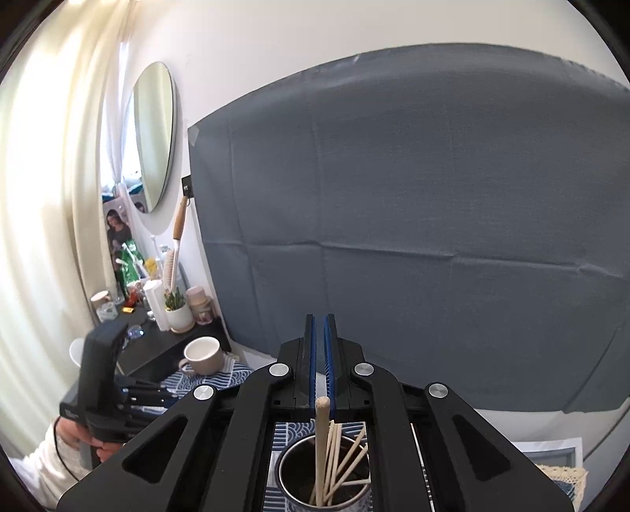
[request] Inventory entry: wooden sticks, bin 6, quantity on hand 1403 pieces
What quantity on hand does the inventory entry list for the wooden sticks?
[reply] 1403 pieces
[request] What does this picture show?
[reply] A black two-jaw gripper is held over a dark cup of thin wooden sticks, with a grey sheet hung on the wall behind.
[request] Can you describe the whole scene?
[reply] A black gripper reaches over a patterned blue and white cloth towards a dark cup holding wooden sticks, while a hand at the left holds another black device. A grey sheet covers much of the white wall, and a rounded mirror hangs near a pale curtain. Below the mirror, a dark surface holds a small potted plant, jars and other items, with a pale mug close by.
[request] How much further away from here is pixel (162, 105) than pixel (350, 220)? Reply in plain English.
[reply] Relative to the camera, pixel (162, 105) is deeper than pixel (350, 220) by 15.6 centimetres.
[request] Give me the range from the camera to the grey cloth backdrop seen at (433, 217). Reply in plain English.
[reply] From where the picture was taken, the grey cloth backdrop seen at (433, 217) is about 28.9 centimetres away.
